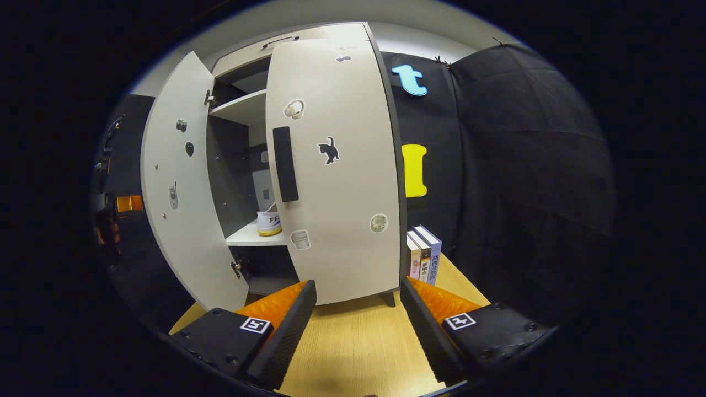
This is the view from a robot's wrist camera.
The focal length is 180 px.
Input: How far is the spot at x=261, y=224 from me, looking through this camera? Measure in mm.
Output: 434 millimetres.
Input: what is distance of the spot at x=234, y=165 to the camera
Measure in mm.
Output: 500 millimetres.
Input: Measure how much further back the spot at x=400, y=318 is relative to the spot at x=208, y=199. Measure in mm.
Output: 67 millimetres.
